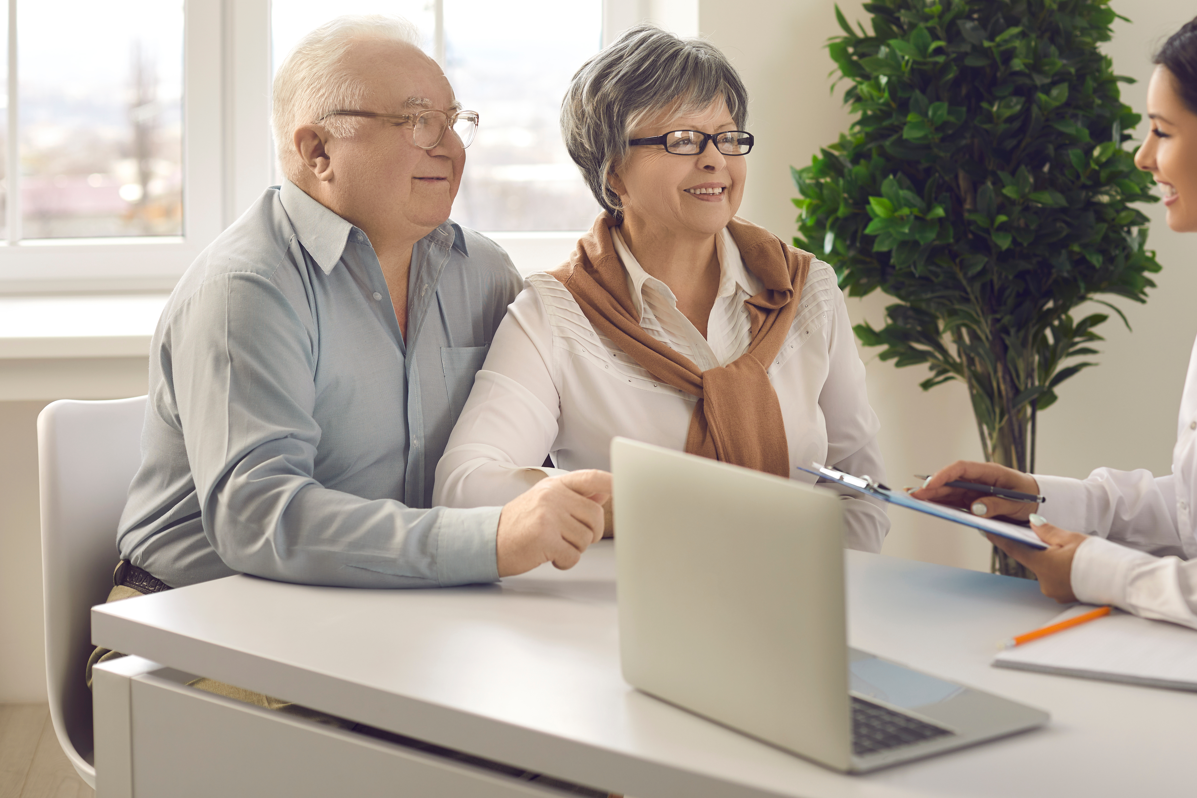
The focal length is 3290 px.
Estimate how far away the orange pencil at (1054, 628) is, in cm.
353.7
